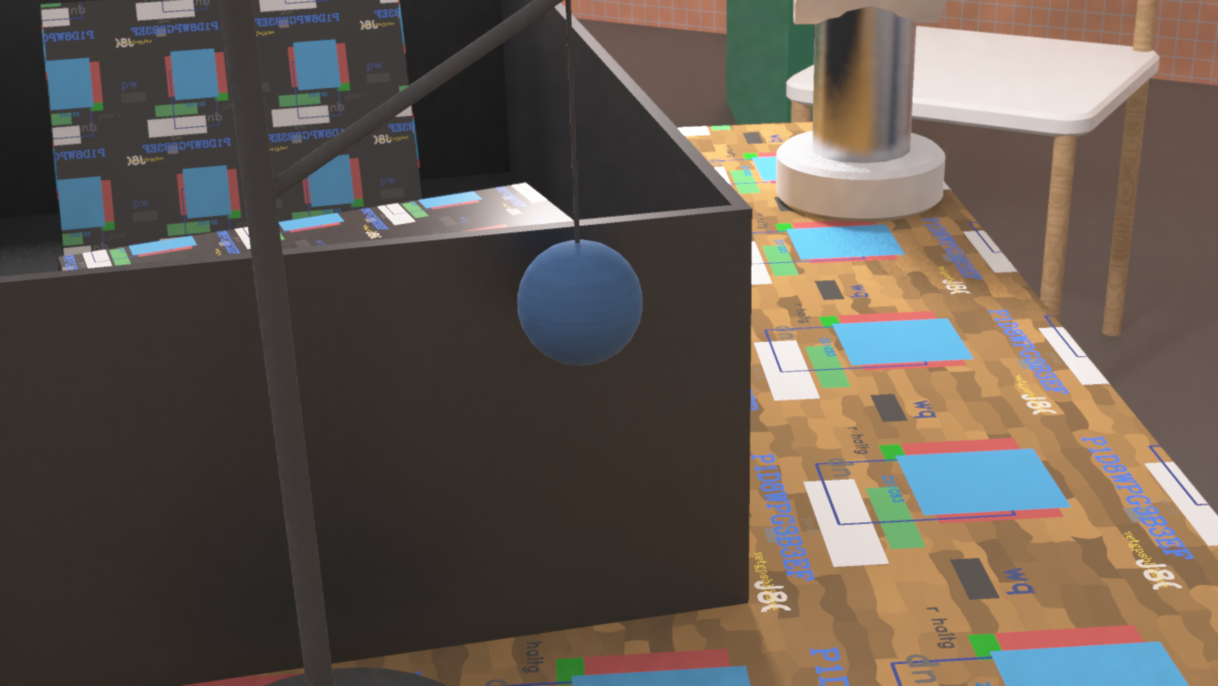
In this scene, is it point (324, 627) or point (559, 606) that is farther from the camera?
point (559, 606)

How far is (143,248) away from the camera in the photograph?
2.048 feet

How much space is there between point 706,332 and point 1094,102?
1.66 m

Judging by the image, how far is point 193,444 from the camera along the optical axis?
567mm

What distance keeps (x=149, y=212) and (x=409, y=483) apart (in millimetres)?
399

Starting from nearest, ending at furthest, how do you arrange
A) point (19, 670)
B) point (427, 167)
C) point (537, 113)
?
point (19, 670), point (537, 113), point (427, 167)

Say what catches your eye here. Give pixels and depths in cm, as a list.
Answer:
- ball (579, 302): 51.8 cm

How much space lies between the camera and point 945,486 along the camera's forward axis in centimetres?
73.0

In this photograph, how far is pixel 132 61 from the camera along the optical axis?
928 millimetres

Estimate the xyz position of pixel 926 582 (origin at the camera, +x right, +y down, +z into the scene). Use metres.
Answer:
(0.132, 0.100, 0.656)

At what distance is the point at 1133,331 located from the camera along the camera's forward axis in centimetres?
254.5

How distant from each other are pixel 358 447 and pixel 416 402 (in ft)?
0.09

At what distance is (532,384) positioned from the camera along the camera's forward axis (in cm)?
58.6

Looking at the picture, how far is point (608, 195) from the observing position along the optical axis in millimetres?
812

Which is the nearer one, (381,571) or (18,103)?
(381,571)

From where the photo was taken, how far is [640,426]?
603mm

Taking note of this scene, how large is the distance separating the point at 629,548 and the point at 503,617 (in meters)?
0.06

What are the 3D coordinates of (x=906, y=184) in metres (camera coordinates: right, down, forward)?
(0.198, -0.106, 1.052)
